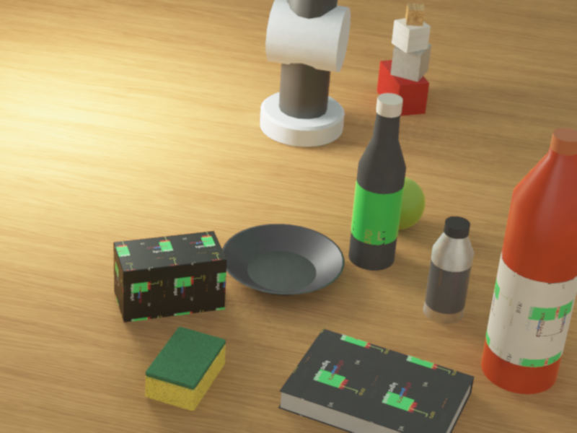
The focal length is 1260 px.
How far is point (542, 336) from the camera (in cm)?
138.1
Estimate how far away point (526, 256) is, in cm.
133.5
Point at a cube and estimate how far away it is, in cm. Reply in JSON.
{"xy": [415, 14], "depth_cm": 191.3}
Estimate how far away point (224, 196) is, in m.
1.740
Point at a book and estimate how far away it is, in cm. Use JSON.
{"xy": [373, 389], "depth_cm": 137.8}
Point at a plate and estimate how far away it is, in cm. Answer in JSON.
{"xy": [283, 259], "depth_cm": 161.4}
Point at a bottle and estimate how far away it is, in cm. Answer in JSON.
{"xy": [536, 275], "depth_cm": 133.9}
